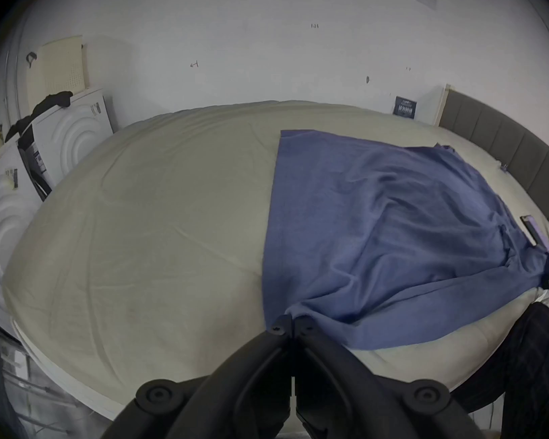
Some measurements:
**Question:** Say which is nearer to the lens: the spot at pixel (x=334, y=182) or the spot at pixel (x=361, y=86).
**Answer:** It looks like the spot at pixel (x=334, y=182) is nearer.

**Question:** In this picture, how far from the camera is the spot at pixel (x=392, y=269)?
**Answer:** Somewhere near 17.3 cm.

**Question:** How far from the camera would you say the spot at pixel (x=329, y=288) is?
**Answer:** 16.4 cm.

